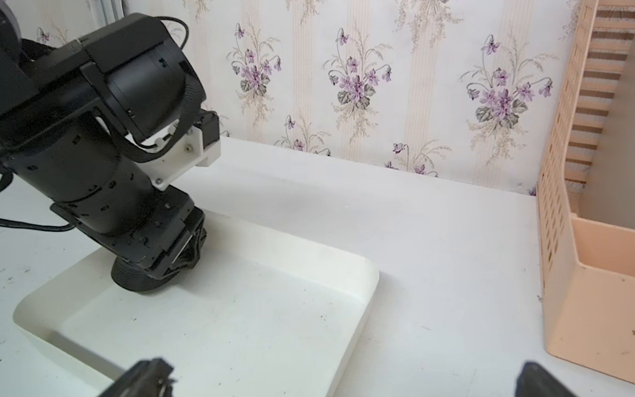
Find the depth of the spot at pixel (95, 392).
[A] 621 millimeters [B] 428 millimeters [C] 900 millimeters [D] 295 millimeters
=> [D] 295 millimeters
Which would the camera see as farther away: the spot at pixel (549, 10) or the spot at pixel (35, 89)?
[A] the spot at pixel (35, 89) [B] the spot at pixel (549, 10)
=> [B] the spot at pixel (549, 10)
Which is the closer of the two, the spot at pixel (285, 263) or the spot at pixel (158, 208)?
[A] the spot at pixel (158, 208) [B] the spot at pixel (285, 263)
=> [A] the spot at pixel (158, 208)
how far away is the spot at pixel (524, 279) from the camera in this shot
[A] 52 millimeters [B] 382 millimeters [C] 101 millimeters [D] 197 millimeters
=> [B] 382 millimeters
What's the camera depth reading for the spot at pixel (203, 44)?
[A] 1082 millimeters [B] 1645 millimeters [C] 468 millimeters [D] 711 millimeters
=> [D] 711 millimeters
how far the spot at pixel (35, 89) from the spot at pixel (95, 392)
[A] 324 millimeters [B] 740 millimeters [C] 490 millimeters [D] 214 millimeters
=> [D] 214 millimeters
